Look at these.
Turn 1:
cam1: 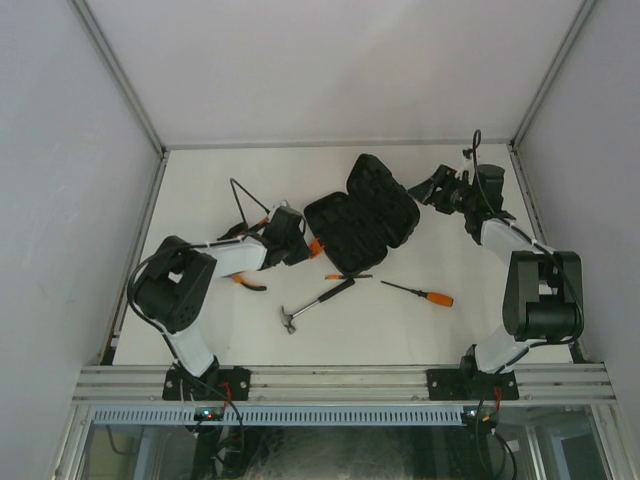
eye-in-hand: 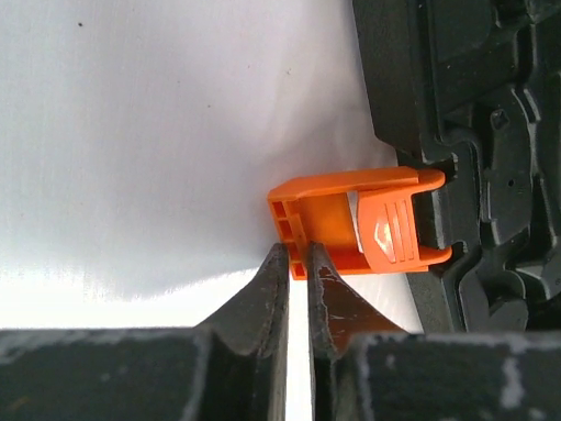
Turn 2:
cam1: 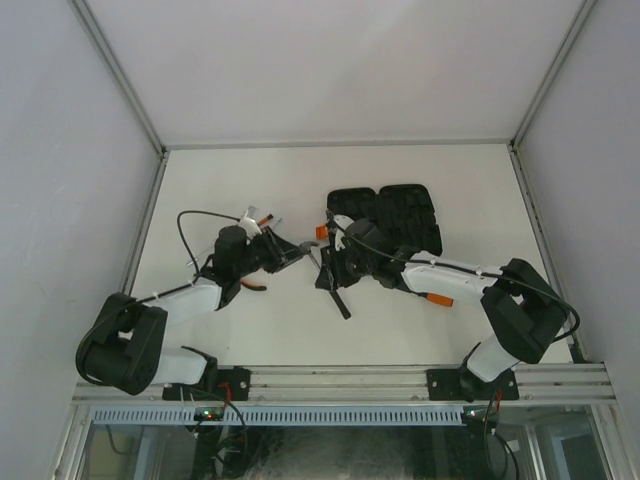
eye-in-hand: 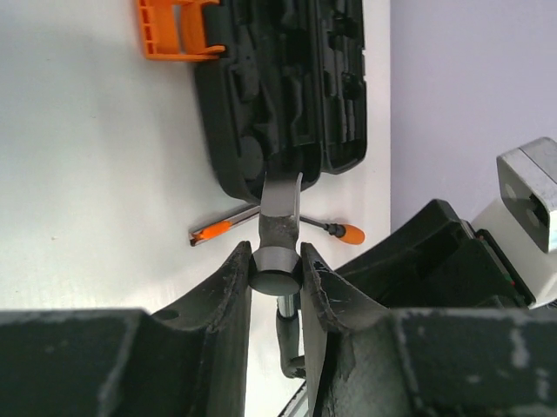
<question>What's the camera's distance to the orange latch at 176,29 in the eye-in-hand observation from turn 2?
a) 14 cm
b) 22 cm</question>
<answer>b</answer>
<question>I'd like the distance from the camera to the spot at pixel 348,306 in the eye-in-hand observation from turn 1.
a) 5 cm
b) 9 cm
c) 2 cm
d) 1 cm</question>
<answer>b</answer>
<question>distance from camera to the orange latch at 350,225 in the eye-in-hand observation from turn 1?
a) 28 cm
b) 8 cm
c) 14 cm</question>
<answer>c</answer>
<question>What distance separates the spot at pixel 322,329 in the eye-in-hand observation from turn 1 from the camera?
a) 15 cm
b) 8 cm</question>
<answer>b</answer>
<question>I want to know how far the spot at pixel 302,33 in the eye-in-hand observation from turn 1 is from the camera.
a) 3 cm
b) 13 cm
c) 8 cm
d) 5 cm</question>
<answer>b</answer>
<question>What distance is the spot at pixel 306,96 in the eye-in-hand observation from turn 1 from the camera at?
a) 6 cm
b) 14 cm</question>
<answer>b</answer>
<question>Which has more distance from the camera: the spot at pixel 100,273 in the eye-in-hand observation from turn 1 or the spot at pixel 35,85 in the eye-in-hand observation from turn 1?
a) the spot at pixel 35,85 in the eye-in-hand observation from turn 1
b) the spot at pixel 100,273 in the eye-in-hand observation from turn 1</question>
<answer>b</answer>
